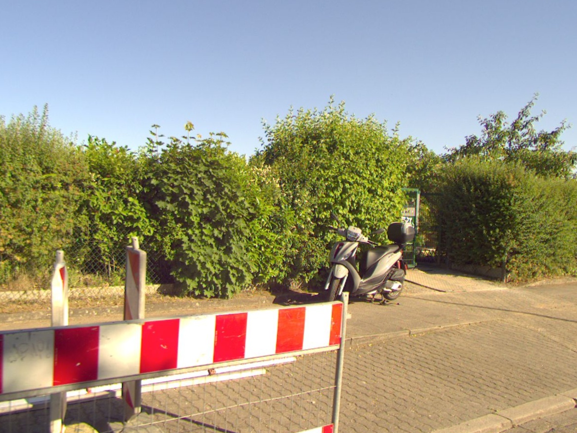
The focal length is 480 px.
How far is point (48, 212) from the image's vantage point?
564 centimetres

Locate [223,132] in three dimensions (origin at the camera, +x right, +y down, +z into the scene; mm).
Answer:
(-944, -1152, 6874)

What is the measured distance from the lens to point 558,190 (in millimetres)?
12424

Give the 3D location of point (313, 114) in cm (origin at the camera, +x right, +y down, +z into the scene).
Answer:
(44, -184, 923)

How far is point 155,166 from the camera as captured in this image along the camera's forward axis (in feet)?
21.4

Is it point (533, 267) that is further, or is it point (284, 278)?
point (533, 267)

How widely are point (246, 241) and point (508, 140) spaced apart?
1115 centimetres

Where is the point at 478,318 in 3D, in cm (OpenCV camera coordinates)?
(265, 139, 714)

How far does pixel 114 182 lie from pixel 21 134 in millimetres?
1306

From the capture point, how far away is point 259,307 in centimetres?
695

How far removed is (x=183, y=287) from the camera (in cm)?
670

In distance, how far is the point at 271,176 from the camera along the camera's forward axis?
758 cm

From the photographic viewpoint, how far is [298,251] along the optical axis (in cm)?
784

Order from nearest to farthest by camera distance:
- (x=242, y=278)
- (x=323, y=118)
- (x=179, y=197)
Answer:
(x=179, y=197) < (x=242, y=278) < (x=323, y=118)

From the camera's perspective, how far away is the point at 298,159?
7960mm

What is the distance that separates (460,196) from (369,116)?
4398 millimetres

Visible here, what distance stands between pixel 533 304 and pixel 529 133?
27.4 ft

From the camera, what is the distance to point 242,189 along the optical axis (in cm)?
738

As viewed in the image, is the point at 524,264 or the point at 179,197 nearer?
the point at 179,197

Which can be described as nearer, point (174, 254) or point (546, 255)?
point (174, 254)

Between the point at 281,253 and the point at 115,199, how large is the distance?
8.98 ft

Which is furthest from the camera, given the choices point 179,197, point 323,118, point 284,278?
point 323,118

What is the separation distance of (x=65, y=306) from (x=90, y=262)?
5.25 feet
